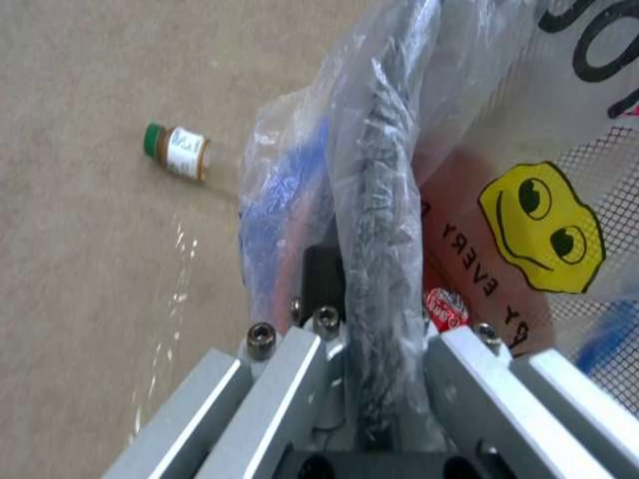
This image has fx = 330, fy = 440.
Need the green-capped bottle near (176, 148)'s length. A rough figure will do.
98 mm

